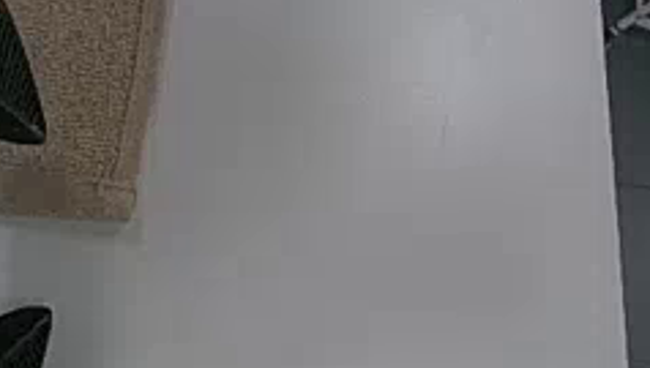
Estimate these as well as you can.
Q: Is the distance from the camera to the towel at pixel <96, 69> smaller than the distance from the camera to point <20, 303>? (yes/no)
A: no
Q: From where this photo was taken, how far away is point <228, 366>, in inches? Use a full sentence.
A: Point <228, 366> sits 7.9 in from the camera.
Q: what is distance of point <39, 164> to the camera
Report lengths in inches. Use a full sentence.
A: The z-distance from the camera to point <39, 164> is 7.7 in.
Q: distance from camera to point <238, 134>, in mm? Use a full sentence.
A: The camera sees point <238, 134> at a depth of 229 mm.
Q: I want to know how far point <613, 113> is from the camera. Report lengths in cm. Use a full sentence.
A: The depth of point <613, 113> is 149.2 cm.
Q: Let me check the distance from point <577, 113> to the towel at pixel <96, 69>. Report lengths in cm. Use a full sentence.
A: The distance separating point <577, 113> and the towel at pixel <96, 69> is roughly 21.9 cm.
